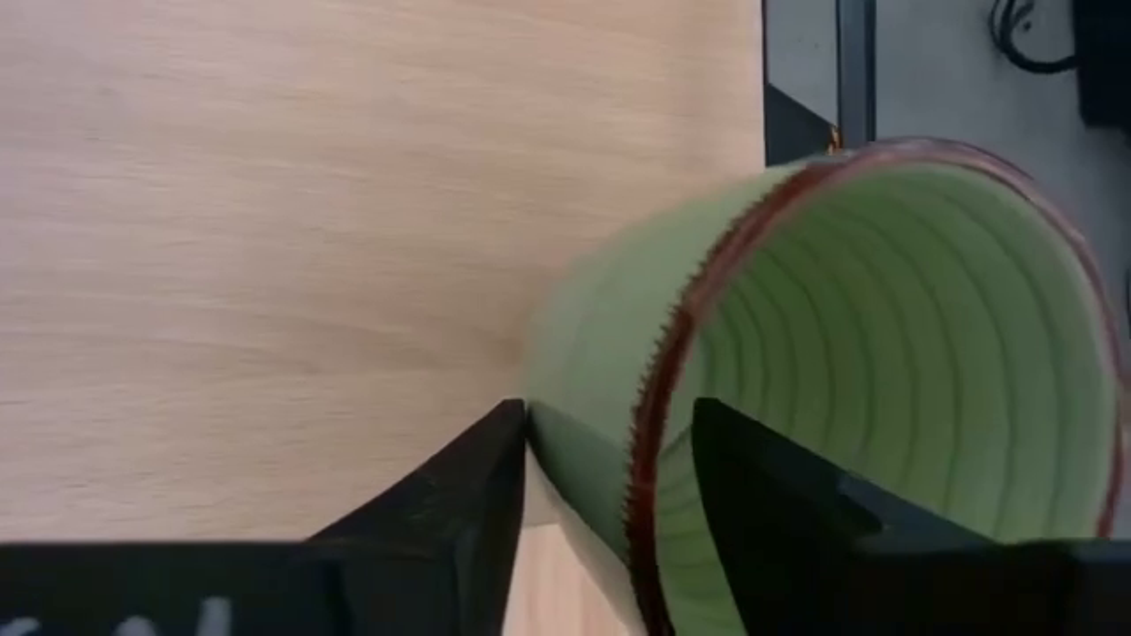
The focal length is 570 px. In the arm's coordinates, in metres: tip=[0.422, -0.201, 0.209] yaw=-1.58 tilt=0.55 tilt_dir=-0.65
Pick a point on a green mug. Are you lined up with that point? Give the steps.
Green mug: at (861, 297)
Spot straight below the gripper: (518, 395)
Gap right in the image ≈ 0.062 m
Gap up in the image ≈ 0.026 m
Image right, in the arm's axes = (cos(yaw), sin(yaw)) = (cos(-1.58), sin(-1.58)) = (-0.009, -1.000)
Image up, in the arm's axes = (-sin(yaw), cos(yaw)) = (1.000, -0.009)
Move = gap right · image right + gap up · image up = 0.062 · (-0.009, -1.000) + 0.026 · (1.000, -0.009) = (0.025, -0.062) m
New position = tip + move = (0.422, -0.201) + (0.025, -0.062) = (0.447, -0.263) m
Length of the move = √(0.025² + (-0.062)²) = 0.067 m
Lined up (within 0.02 m)? 0.067 ≥ 0.02, so no
